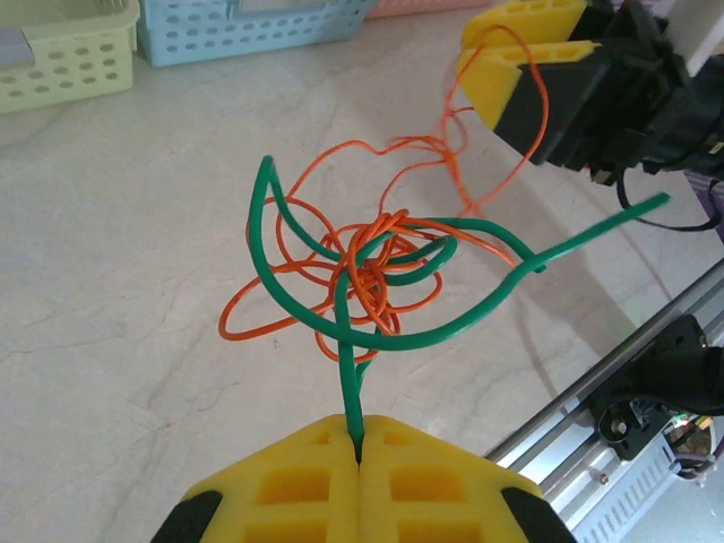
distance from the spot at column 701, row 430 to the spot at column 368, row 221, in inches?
16.8

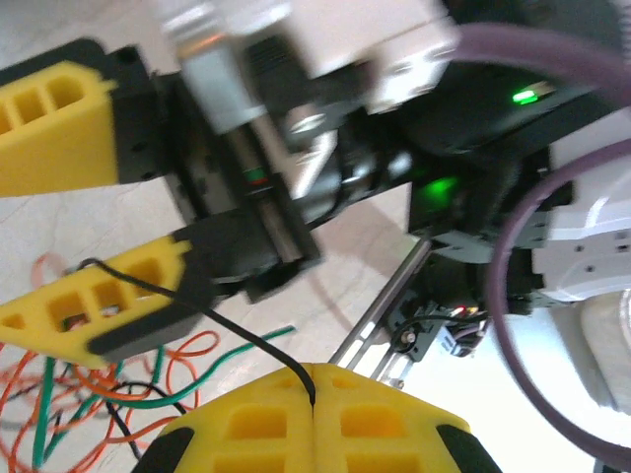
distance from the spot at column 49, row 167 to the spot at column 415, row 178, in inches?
6.4

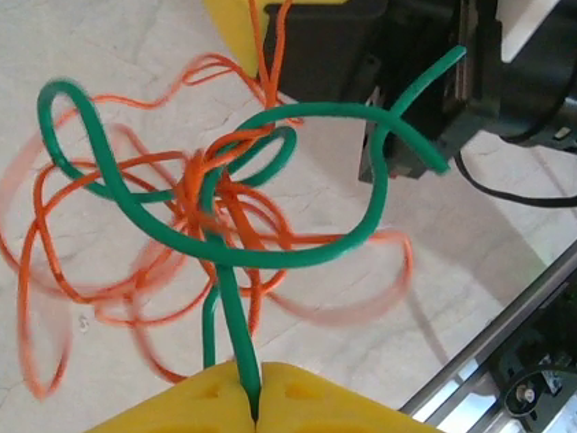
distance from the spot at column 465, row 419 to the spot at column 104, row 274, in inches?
11.3

